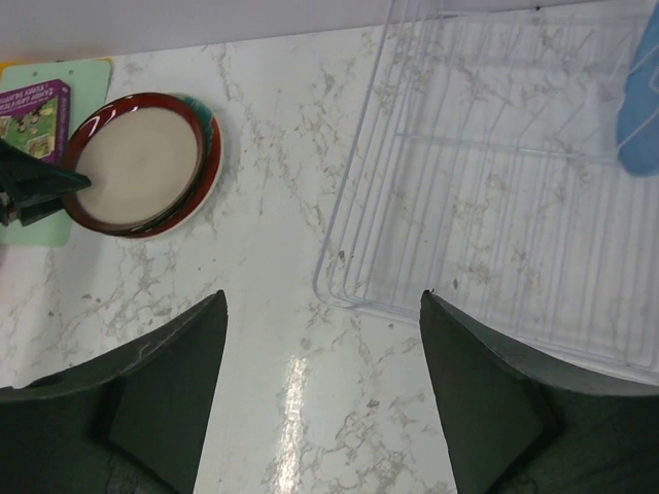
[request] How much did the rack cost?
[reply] Can't tell from the photo
[request] Relative to the camera, is the point at (206, 168) nearer than the rack at pixel (494, 175)? Answer yes or no.
[reply] No.
[request] So which is further, the point at (100, 452) or the point at (207, 480)?
[reply] The point at (207, 480).
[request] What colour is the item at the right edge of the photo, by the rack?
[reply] Blue
[request] In terms of depth, which comes first from the camera: the spot at pixel (640, 98) or the point at (138, 255)?
[reply] The spot at pixel (640, 98).
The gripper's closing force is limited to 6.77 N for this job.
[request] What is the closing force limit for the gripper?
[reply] 6.77 N
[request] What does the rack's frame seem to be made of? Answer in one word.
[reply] Metal
